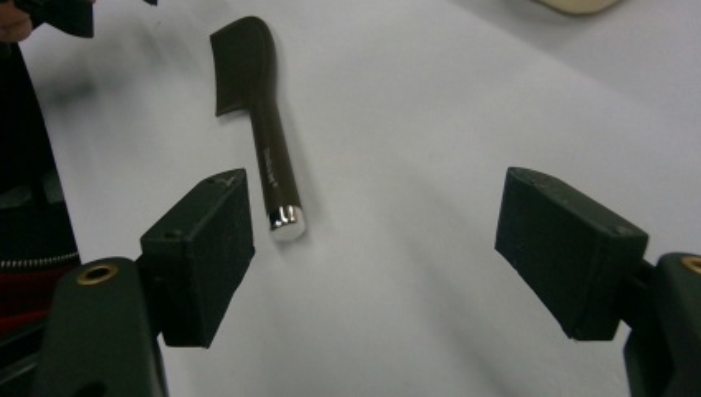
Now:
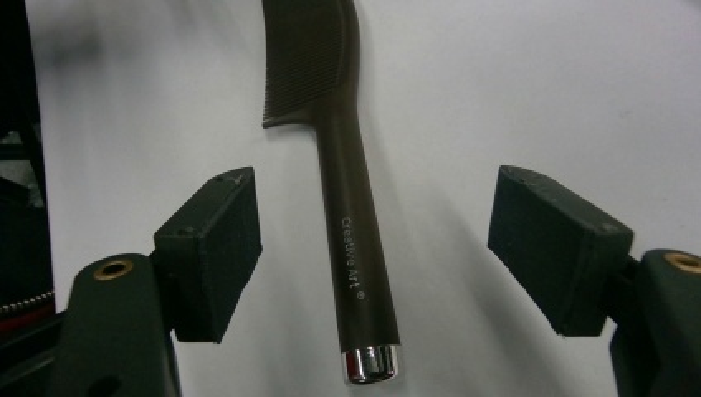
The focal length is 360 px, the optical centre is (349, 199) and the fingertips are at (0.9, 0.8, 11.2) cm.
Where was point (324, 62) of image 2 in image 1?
[253, 70]
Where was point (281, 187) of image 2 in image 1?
[231, 157]
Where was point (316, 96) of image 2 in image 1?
[248, 91]
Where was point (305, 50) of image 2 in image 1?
[240, 65]
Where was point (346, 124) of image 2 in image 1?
[267, 102]
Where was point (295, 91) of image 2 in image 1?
[235, 90]
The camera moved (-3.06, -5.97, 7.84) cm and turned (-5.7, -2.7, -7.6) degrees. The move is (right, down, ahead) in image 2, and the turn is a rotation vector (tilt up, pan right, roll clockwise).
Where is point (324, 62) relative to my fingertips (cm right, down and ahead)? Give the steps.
Same point in image 1: (253, 70)
Lens distortion: small
Without the rotation = (253, 70) rotated by (5.7, 2.7, 7.6) degrees = (288, 19)
Shift in y = 19 - 62 = -43 px
Pixels from centre = 19 - 199 = -180 px
Depth = (focal length * move down - pixels from centre * move ahead) / shift = (360 * (-5.97) - (-180) * 7.84) / (-43) = (-2149.2 - (-1411.2)) / (-43) = -738 / (-43) = 17.2 cm
Right of the camera = (x - centre x) * depth / focal length = (324 - 349) * 17.2 / 360 = -1.2 cm
Down from the camera = (y - centre y) * depth / focal length = (62 - 199) * 17.2 / 360 = -6.5 cm
Offset = (right, down, depth) - fingertips = (-1.2, -6.5, 17.2) - (0.9, 0.8, 11.2) = (-2.1, -7.3, 6.0) cm
Between the fingers? no
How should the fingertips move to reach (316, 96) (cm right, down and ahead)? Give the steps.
Same point in image 1: (248, 91)
Lens distortion: small
Without the rotation = (248, 91) rotated by (5.7, 2.7, 7.6) degrees = (281, 40)
Shift in y = 40 - 96 = -56 px
Pixels from centre = 40 - 199 = -159 px
Depth = (focal length * move down - pixels from centre * move ahead) / shift = (360 * (-5.97) - (-159) * 7.84) / (-56) = (-2149.2 - (-1246.56)) / (-56) = -902.64 / (-56) = 16.1 cm
Right of the camera = (x - centre x) * depth / focal length = (316 - 349) * 16.1 / 360 = -1.5 cm
Down from the camera = (y - centre y) * depth / focal length = (96 - 199) * 16.1 / 360 = -4.6 cm
Offset = (right, down, depth) - fingertips = (-1.5, -4.6, 16.1) - (0.9, 0.8, 11.2) = (-2.4, -5.4, 4.9) cm
Between the fingers? no
